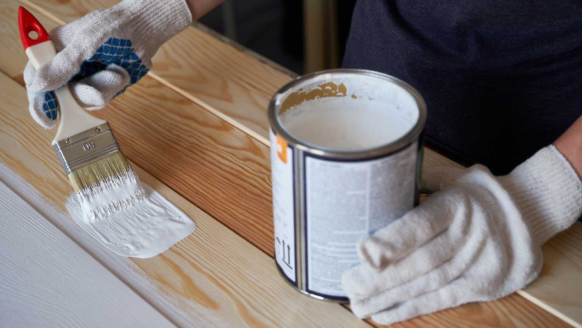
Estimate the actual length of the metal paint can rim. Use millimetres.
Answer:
The estimate for the length of the metal paint can rim is 101 mm.
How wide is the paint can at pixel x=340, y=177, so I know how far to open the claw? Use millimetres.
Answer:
Width-wise, the paint can at pixel x=340, y=177 comes in at 102 mm.
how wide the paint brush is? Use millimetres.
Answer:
To grasp the paint brush, the gripper must open about 49 mm.
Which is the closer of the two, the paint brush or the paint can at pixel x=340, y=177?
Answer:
Between the paint brush and the paint can at pixel x=340, y=177, the one more in the foreground is the paint can.
